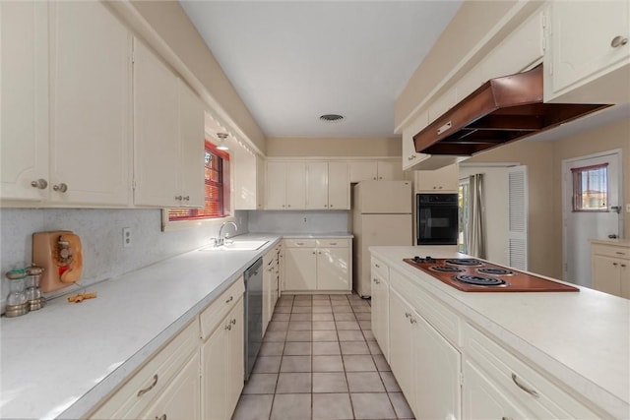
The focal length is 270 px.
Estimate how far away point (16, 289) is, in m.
0.953
